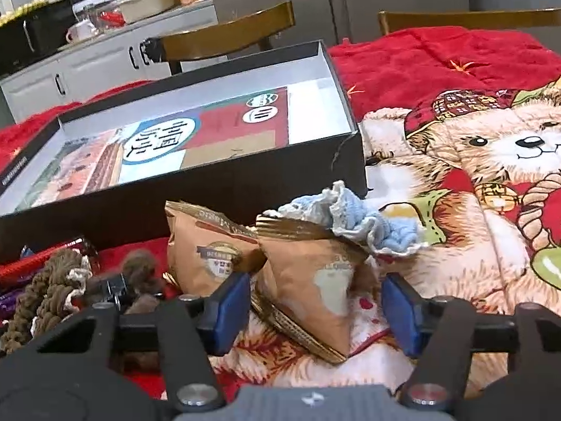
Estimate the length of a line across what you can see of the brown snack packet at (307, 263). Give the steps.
True span ~ 3.5 cm
Endpoints: (297, 324), (314, 225)
Span in pixels = sqrt((314 - 297)**2 + (324 - 225)**2) = 100 px
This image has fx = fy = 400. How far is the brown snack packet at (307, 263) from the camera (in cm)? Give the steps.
Depth = focal length * true span / span in pixels = 400 * 3.5 / 100 = 14.0 cm
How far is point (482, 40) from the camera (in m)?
0.406
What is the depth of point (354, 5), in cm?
129.1
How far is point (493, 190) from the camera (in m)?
0.205
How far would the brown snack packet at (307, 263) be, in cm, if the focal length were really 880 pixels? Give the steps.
Depth = focal length * true span / span in pixels = 880 * 3.5 / 100 = 30.8 cm
